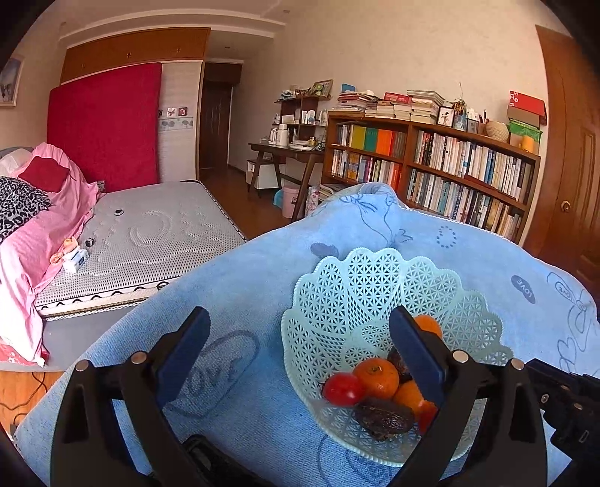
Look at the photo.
### Is the spot at pixel [404, 195] less than 10 feet out from the lens? Answer yes or no.
Yes

### How far do you reckon the spot at pixel [241, 103] is from the spot at pixel [239, 66]? Tell me briefly.
Close to 3.4 feet.

### I need the depth offset of the spot at pixel [152, 111] relative to the spot at pixel [483, 151], please. Answer in a sentence.
The spot at pixel [152, 111] is farther by 4.2 feet.

### Who is nearer to the camera, the spot at pixel [241, 103] or the spot at pixel [266, 315]? Tell me briefly.
The spot at pixel [266, 315].

### The spot at pixel [173, 137] or the spot at pixel [239, 66]: which one is farther away from the camera? Tell me briefly.
Farther: the spot at pixel [239, 66]

### Could you work out the distance between the spot at pixel [404, 195] and the spot at pixel [483, 151]? Answer in a sentence.
My estimate is 2.0 feet.

